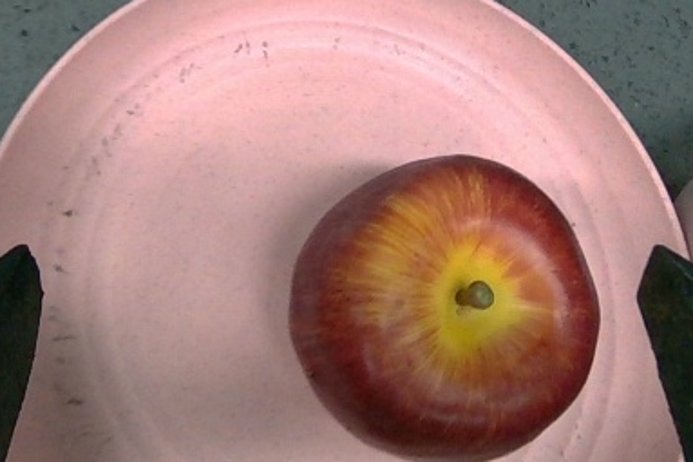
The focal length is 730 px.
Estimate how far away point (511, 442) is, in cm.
16.8
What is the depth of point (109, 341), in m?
0.221
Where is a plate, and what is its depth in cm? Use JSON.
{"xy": [169, 165], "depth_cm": 24.3}
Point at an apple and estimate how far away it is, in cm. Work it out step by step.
Position in the image: (446, 316)
Opposite edges: (376, 176), (512, 449)
Span in the image = √((512 − 376)² + (449 − 176)²) = 305 px
Real span ≈ 7.2 cm
Distance = focal length × real span ÷ span in the image = 730 × 7.2 ÷ 305 = 17.2 cm
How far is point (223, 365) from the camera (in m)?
0.223
